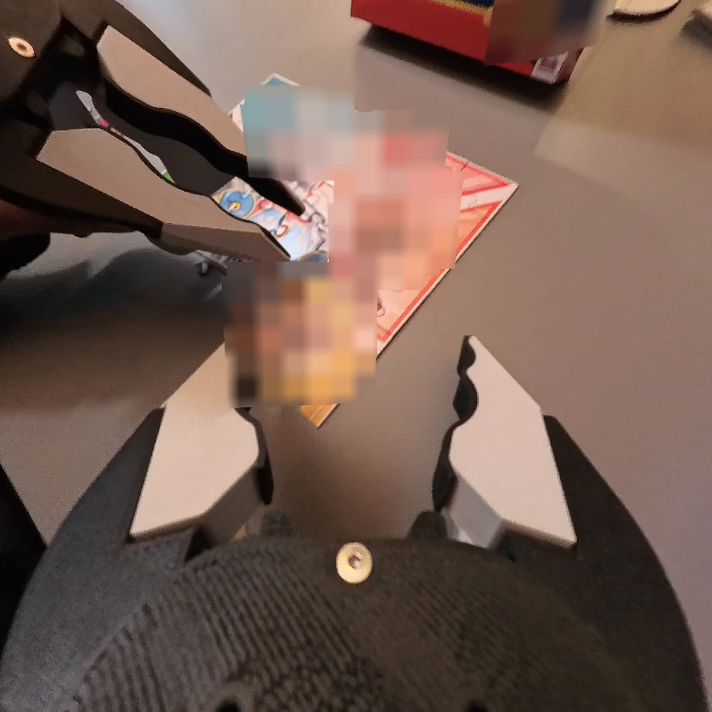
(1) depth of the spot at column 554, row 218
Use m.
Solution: Approx. 0.18 meters
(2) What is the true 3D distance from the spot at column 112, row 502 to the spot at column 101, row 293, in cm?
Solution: Approx. 21 centimeters
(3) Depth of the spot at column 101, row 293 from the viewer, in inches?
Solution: Approx. 8 inches
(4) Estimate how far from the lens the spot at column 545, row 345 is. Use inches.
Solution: Approx. 6 inches
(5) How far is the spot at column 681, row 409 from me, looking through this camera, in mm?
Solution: Approx. 144 millimeters
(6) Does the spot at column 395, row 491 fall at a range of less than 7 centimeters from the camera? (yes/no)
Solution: No
